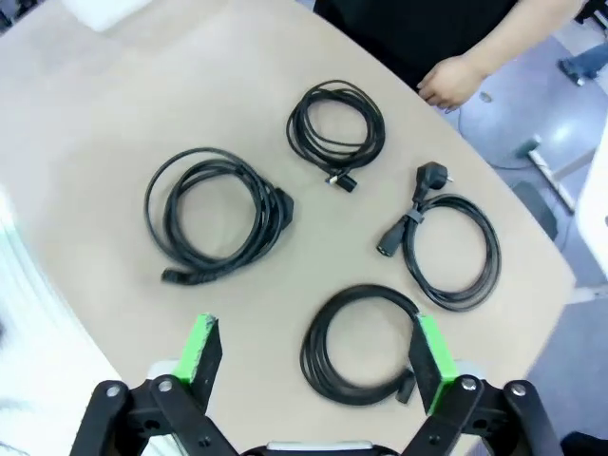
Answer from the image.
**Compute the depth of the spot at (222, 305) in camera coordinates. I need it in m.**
0.395 m

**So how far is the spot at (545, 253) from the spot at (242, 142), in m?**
0.502 m

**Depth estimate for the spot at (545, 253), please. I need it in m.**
0.466 m

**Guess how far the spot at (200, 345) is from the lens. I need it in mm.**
114 mm

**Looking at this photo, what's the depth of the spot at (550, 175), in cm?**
151.7 cm

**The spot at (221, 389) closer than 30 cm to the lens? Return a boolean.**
False

